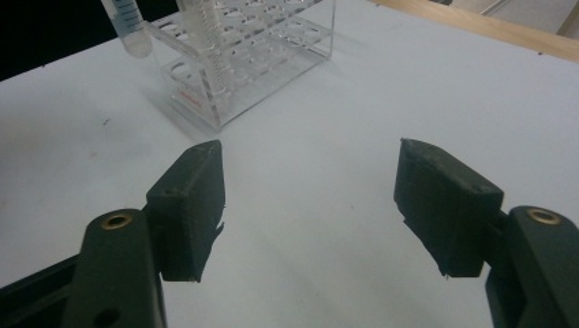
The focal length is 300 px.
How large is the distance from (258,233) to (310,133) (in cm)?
9.8

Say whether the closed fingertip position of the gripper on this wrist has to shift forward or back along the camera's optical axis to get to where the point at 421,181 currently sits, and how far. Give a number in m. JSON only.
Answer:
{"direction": "back", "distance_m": 0.024}

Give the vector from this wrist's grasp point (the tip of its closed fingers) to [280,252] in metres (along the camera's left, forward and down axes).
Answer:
(0.014, 0.073, 0.049)

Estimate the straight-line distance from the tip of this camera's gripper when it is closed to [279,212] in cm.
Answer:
9.6

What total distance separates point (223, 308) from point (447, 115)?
232 mm

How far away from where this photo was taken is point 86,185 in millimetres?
226

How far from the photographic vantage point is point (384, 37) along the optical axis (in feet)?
1.137

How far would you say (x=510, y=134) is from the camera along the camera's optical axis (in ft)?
0.783

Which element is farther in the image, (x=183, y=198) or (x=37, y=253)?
(x=37, y=253)

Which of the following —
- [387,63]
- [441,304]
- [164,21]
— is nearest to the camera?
[441,304]

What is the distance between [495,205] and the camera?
0.072m

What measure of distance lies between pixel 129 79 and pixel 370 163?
265mm

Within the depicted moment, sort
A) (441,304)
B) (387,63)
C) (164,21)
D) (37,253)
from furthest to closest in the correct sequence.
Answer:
(387,63), (164,21), (37,253), (441,304)

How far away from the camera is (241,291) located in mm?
171

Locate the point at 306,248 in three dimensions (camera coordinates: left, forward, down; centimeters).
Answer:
(-1.1, 18.6, 5.3)

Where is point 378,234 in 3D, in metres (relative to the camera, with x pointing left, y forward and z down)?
(-0.057, 0.190, 0.045)

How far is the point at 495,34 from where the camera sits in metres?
0.374

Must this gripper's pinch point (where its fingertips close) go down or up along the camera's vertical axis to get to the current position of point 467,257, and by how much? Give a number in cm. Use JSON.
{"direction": "down", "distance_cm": 1.8}

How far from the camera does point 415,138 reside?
24.1cm

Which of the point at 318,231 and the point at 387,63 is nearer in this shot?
the point at 318,231

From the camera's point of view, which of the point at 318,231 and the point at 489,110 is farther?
the point at 489,110

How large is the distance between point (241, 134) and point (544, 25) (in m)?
2.202

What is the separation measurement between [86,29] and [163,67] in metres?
0.284

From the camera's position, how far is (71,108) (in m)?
0.288

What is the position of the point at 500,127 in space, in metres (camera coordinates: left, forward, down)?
(-0.175, 0.244, -0.030)

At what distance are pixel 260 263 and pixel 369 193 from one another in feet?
0.292

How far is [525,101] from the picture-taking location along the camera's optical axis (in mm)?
263
